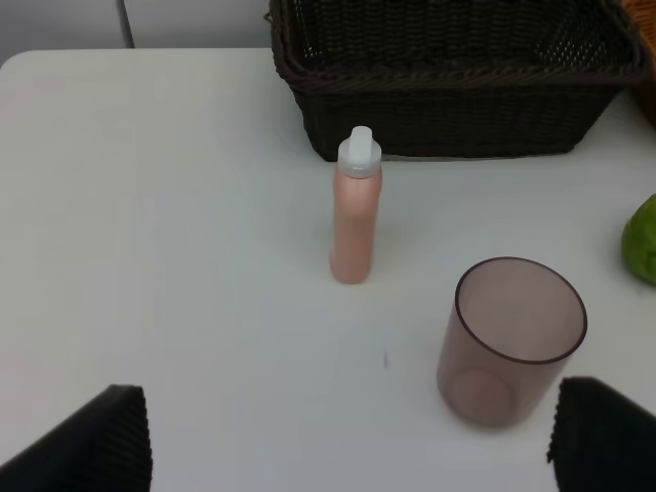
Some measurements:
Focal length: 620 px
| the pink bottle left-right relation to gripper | right |
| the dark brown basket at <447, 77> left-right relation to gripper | right |
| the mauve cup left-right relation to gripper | right |
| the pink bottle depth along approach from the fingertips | 28.2cm |
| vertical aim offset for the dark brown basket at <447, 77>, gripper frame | up: 1.2cm |
